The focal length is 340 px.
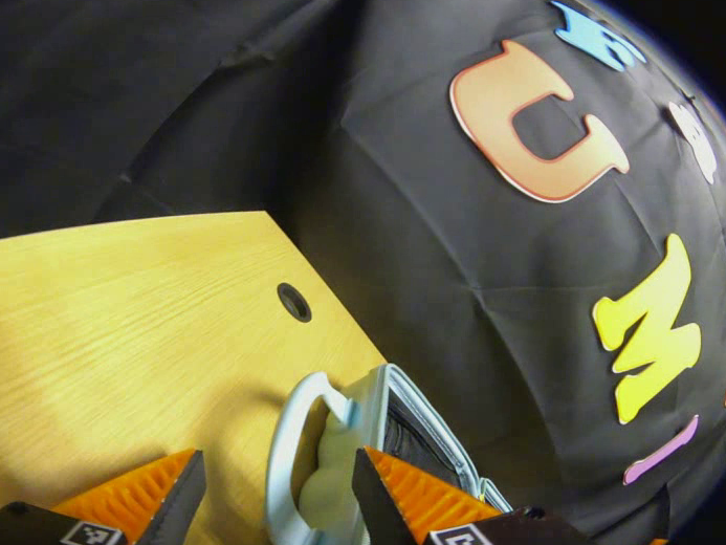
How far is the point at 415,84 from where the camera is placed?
397 mm

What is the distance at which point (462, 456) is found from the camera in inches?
11.81

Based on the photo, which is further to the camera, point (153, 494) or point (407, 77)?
point (407, 77)

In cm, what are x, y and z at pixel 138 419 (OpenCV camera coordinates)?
(-9.9, 7.4, 11.1)

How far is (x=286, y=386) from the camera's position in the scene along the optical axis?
0.763 ft

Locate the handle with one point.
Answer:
(279,477)

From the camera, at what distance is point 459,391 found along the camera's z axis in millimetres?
497

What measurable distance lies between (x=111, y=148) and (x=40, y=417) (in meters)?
0.420

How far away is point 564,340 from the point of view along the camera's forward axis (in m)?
0.454

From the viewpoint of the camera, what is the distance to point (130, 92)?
28.4cm

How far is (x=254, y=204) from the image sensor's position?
469 millimetres

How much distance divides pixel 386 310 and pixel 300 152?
283mm

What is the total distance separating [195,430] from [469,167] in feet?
1.476

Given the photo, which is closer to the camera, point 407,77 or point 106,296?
point 106,296

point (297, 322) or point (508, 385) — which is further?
point (508, 385)

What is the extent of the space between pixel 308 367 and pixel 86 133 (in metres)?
0.426

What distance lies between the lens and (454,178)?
16.81 inches

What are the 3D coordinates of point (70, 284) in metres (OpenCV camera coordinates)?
(-0.147, 0.001, 0.122)
